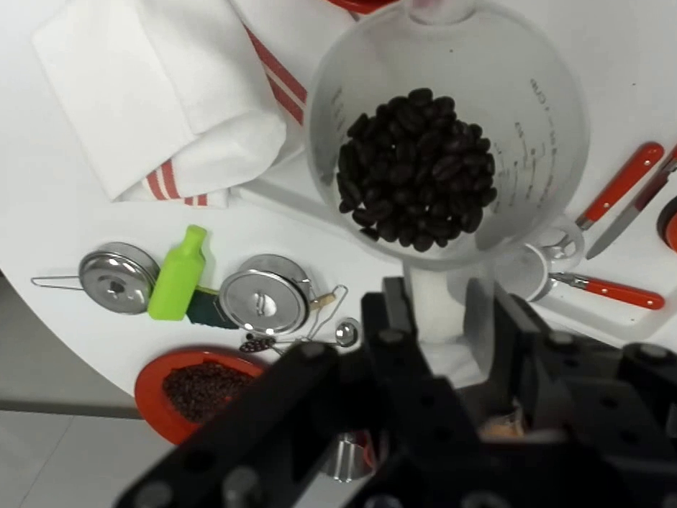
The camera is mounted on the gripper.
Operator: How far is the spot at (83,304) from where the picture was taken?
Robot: roughly 69.1 cm
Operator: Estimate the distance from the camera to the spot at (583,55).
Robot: roughly 42.9 cm
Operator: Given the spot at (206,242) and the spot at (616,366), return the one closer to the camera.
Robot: the spot at (616,366)
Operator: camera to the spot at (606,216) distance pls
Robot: roughly 48.7 cm
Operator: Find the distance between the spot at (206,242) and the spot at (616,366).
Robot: roughly 51.8 cm
